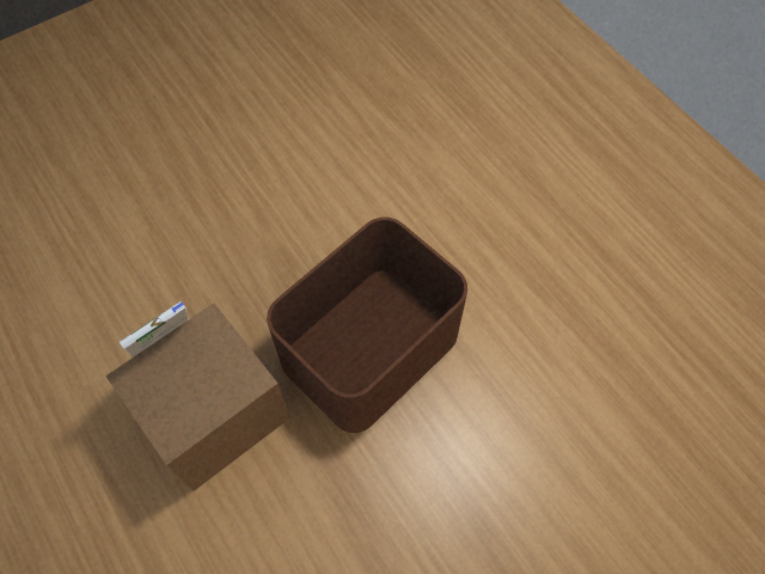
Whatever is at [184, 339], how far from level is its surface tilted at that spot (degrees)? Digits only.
0
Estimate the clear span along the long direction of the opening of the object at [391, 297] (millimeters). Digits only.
137
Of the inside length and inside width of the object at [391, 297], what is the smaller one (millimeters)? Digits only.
100
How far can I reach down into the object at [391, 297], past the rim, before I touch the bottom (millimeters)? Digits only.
87
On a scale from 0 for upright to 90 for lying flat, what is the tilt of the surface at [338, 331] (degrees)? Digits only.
90
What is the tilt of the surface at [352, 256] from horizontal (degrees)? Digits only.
90
